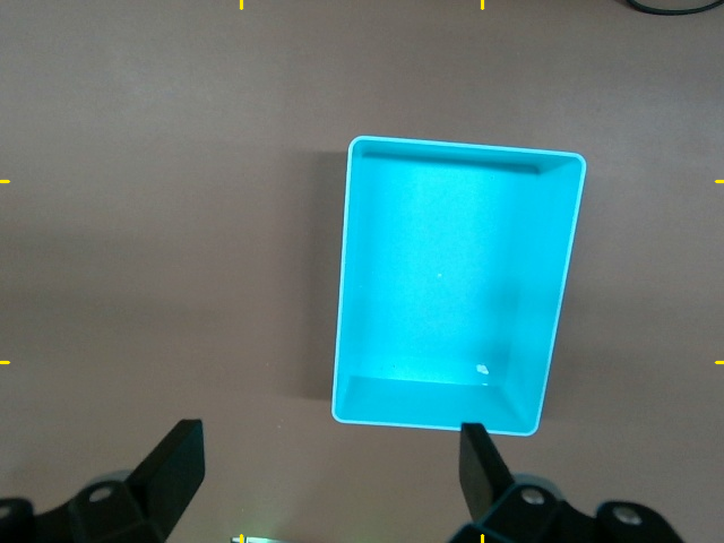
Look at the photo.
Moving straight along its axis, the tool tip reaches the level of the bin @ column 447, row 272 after 0.408m.
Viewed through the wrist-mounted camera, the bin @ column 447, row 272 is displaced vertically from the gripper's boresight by 0.014m up.
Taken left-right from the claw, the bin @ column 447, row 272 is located 0.122m right.
